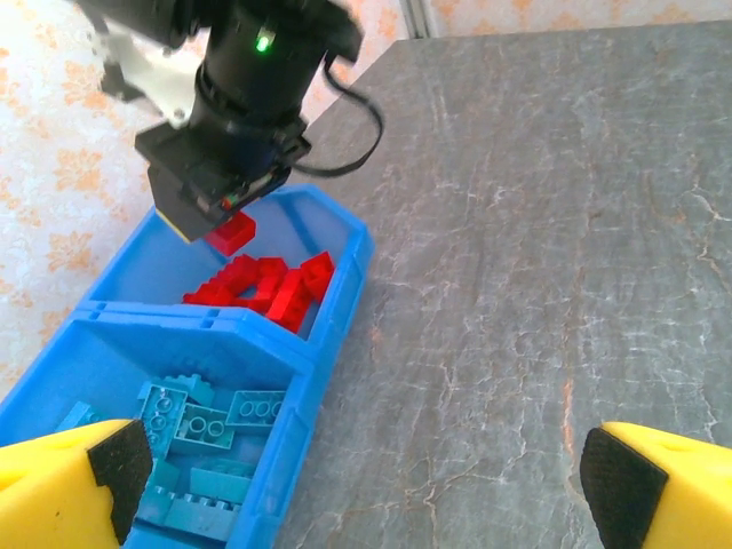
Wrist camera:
If the gripper must move toward the light blue lego at (255, 408), should it shift right or left in the camera image? -> left
Would you need to subtract from the light blue plastic brick at (220, 479)'s x-coordinate to reach the centre's x? -> no
